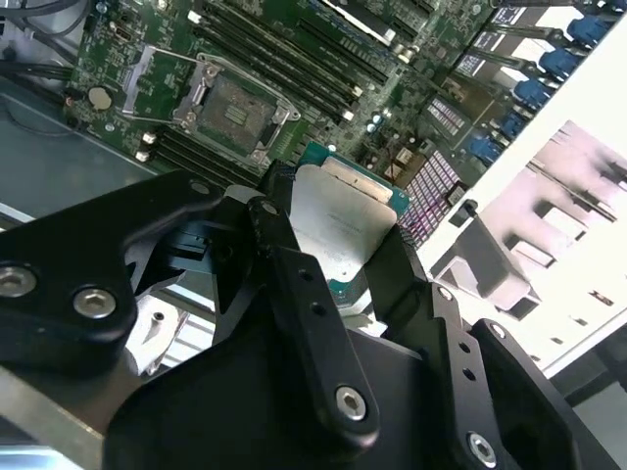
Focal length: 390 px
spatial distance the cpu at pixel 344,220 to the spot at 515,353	7.3 centimetres
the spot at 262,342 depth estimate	7.7 centimetres
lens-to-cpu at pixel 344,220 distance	15.0 centimetres
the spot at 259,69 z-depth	34.0 centimetres
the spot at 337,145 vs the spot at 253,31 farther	the spot at 337,145
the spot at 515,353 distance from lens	10.7 centimetres
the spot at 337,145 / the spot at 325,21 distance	10.7 centimetres
